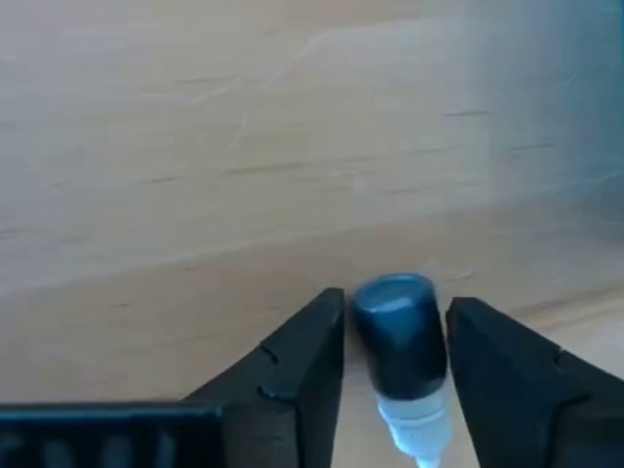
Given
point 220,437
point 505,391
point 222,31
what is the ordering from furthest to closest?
point 222,31 > point 505,391 > point 220,437

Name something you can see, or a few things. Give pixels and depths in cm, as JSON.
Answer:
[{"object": "small dark bottle", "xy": [398, 342], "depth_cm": 10.3}]

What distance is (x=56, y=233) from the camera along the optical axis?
101 mm

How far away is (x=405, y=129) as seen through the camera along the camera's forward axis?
0.104 metres

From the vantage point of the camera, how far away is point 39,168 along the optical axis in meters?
0.098

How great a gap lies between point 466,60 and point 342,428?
97mm

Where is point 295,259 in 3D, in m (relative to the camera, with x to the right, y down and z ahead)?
(-0.004, 0.006, 0.108)

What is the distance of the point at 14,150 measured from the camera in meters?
0.097

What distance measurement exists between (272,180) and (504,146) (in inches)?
2.24

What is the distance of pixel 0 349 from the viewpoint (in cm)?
10.5

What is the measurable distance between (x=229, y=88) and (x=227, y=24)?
0.013 metres

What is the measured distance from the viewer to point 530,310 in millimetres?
118

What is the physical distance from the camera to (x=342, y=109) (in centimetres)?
10.2

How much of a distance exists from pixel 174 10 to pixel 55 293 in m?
0.065

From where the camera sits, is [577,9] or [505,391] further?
[577,9]

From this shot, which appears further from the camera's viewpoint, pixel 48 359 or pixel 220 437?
pixel 48 359

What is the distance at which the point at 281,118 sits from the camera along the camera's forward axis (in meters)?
0.101

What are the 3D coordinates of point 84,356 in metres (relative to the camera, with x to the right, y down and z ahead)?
(-0.051, 0.028, 0.107)
